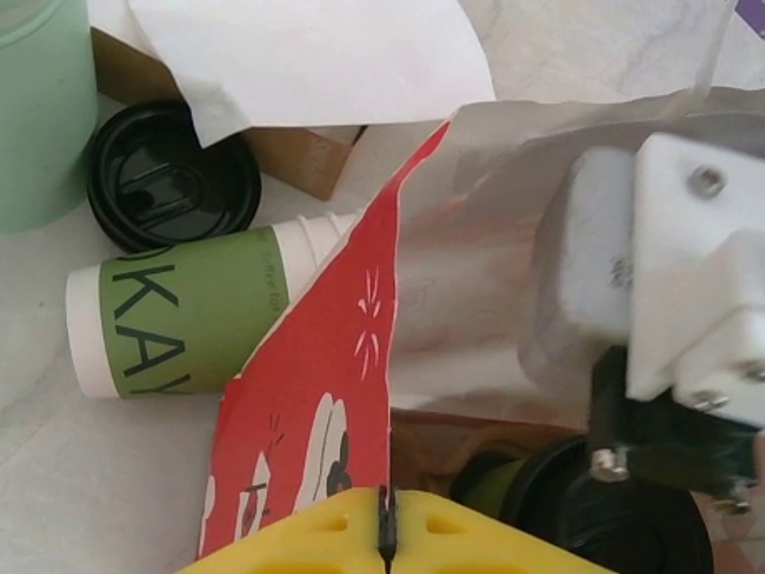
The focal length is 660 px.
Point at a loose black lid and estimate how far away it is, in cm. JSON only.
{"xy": [170, 181], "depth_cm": 36.0}
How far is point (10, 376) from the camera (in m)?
0.317
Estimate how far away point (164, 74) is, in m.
0.351
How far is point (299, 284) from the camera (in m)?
0.292
